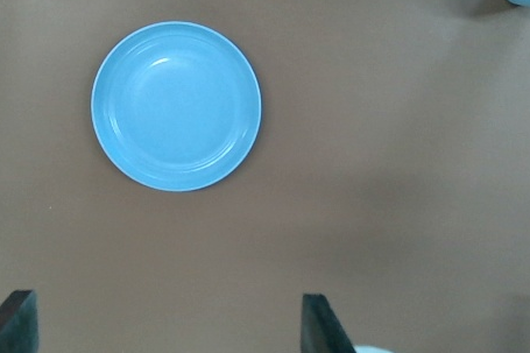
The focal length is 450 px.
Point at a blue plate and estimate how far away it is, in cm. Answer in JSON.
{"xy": [175, 92], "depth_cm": 54.4}
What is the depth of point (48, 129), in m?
0.561
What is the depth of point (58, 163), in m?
0.568
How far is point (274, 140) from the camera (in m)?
0.556
